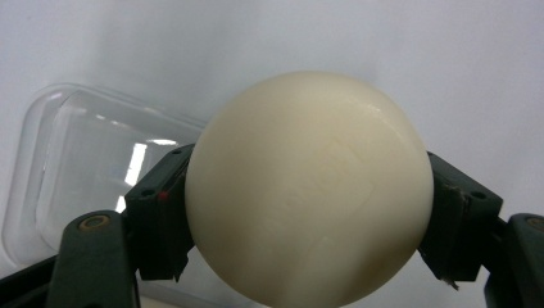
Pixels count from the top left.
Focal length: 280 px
Give the 3D distance separating the spot at pixel [433, 112] and the cream ball at [308, 186].
Around 10.9 cm.
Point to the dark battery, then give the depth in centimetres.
Not visible.
How much distance separates the camera from the spot at pixel [268, 161]?
Around 6.6 cm.
What's the camera depth reading for the spot at pixel [386, 188]?
Around 6.7 cm.
